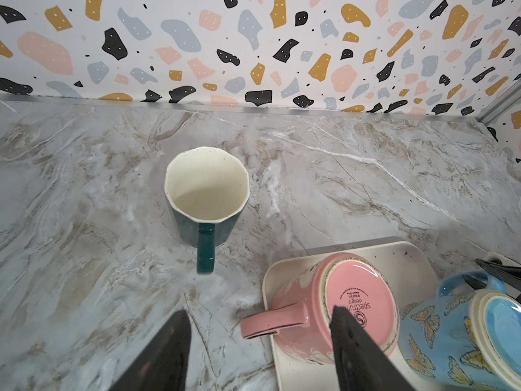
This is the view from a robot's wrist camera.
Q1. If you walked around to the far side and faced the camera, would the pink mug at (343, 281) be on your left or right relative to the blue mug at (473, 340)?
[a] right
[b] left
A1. [a]

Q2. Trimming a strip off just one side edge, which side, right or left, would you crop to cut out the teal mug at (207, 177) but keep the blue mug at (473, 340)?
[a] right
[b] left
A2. [b]

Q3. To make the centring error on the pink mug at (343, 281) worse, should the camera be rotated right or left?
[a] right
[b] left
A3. [b]

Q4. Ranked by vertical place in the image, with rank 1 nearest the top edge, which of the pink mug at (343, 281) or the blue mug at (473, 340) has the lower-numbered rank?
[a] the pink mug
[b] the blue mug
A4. [a]

